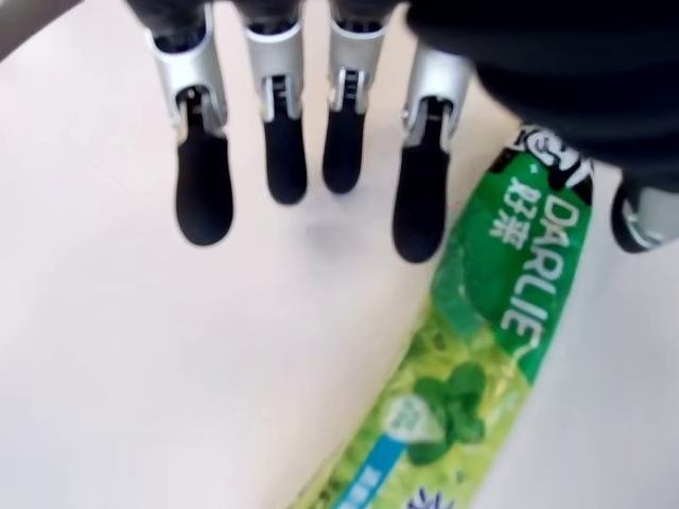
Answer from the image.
Operator: Which is nearer to us in this shot, pixel [177, 449] or pixel [318, 189]?
Robot: Pixel [177, 449]
Operator: Need depth of pixel [386, 337] from the camera. (in centimetres)
Robot: 14 cm
Operator: need distance pixel [410, 276] to pixel [21, 352]
(in centimetres)
Robot: 17 cm
Operator: Which would the camera see as farther away: pixel [187, 440] or pixel [183, 248]?
Robot: Pixel [183, 248]
Operator: Estimate the camera's range to pixel [410, 276]. (in centimetres)
Robot: 15 cm
Operator: So how far away from us is pixel [21, 352] in this picture (centimetres)?
Robot: 15 cm
Operator: Using depth, how far is pixel [386, 337] from pixel [187, 440] (centimetres)?
Robot: 8 cm
